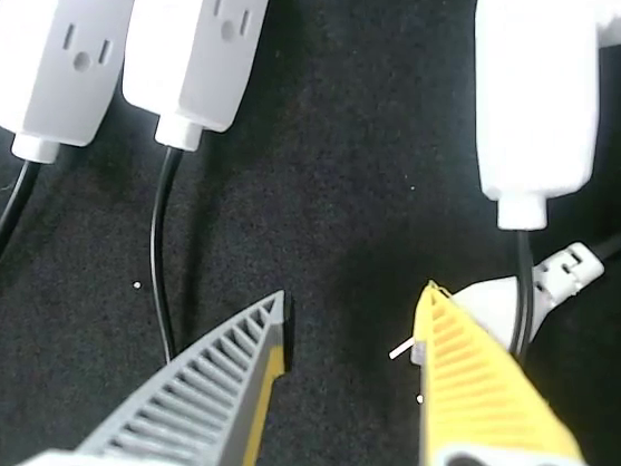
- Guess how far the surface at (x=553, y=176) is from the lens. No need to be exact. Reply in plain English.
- About 10 centimetres from the camera.
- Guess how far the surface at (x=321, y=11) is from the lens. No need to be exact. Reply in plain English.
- About 14 centimetres from the camera.
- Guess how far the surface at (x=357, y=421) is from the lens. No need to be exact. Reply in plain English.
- About 14 centimetres from the camera.
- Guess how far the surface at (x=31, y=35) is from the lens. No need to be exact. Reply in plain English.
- About 13 centimetres from the camera.
